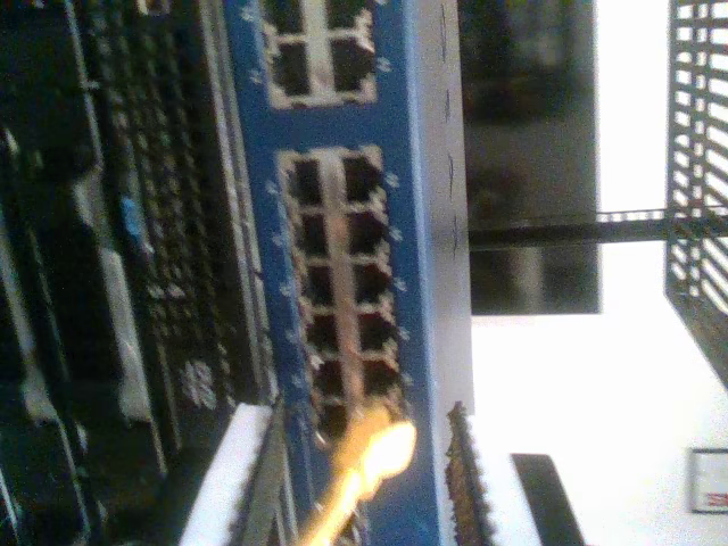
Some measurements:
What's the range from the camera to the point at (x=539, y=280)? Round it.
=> Around 275 cm.
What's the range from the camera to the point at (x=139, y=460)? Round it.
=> Around 19 cm.
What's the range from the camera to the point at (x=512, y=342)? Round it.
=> Around 284 cm.
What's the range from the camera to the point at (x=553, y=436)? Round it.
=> Around 287 cm.
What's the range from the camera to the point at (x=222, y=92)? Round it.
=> Around 16 cm.
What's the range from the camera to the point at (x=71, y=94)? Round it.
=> Around 16 cm.
